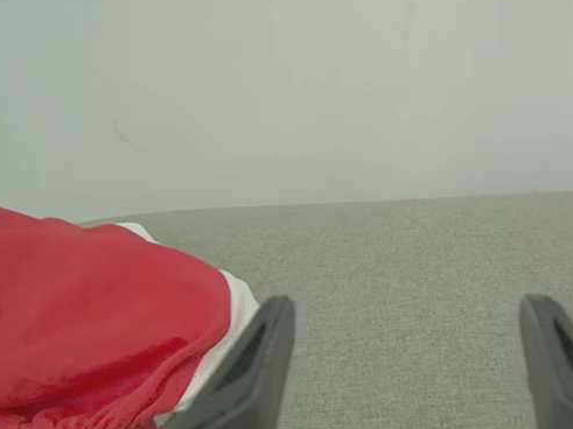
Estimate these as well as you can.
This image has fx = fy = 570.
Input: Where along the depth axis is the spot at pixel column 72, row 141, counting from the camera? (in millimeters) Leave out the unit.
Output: 669
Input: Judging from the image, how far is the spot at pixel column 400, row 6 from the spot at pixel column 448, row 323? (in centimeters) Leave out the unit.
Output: 37.2
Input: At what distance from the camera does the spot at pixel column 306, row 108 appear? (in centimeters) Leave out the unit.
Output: 61.6
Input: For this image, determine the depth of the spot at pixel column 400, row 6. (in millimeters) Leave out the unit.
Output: 560
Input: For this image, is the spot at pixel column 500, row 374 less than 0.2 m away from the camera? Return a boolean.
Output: False
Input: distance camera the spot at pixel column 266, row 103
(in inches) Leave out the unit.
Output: 24.4
